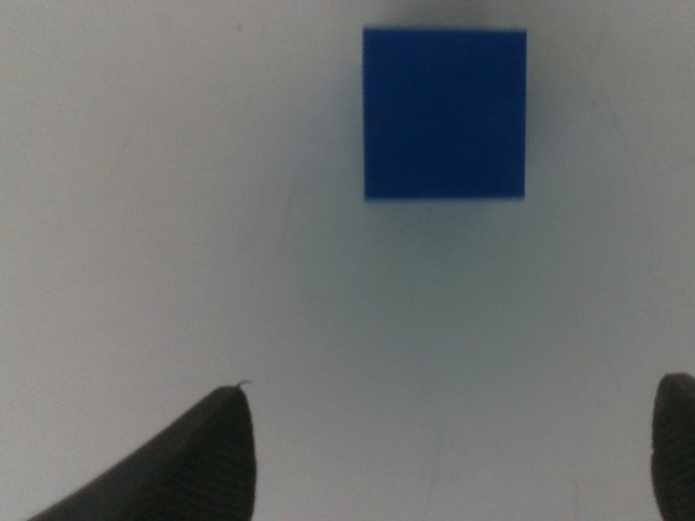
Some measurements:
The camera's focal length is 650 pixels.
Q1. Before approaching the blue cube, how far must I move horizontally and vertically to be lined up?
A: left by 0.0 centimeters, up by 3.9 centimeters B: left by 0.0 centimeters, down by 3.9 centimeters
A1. A

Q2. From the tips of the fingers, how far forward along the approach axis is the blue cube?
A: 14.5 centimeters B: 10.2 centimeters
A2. B

